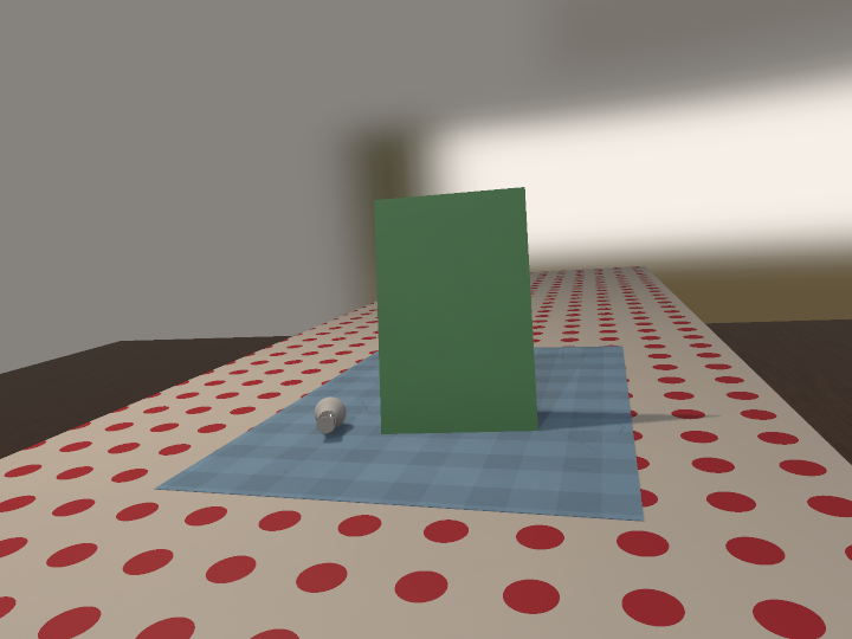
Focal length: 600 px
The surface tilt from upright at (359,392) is 90°.
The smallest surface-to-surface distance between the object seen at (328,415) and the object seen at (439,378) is 0.027 m.
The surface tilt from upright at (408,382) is 14°.
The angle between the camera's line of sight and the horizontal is 9°.
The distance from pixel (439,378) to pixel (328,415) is 0.075 m.
